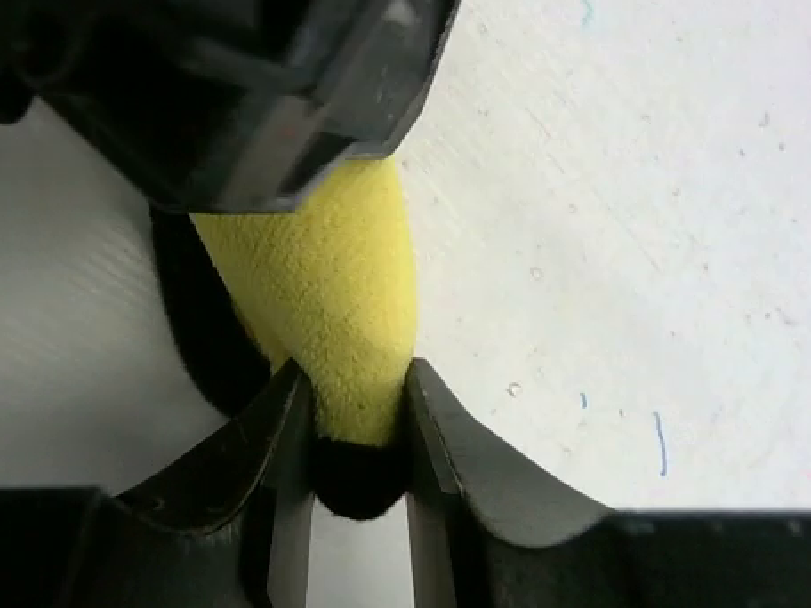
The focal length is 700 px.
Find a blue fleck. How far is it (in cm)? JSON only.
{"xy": [655, 413], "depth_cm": 24.5}
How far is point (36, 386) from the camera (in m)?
0.144
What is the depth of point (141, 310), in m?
0.154
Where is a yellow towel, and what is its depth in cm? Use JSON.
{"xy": [319, 276], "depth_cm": 12.9}
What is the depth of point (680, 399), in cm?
25.2
